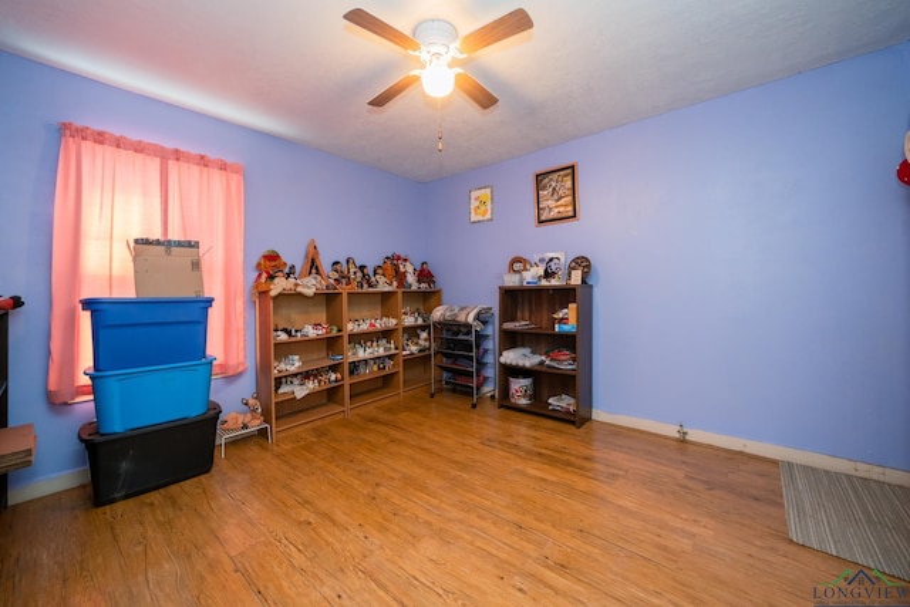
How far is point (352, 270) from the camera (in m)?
3.779
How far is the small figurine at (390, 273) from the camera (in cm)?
410.0
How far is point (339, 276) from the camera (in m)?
3.646
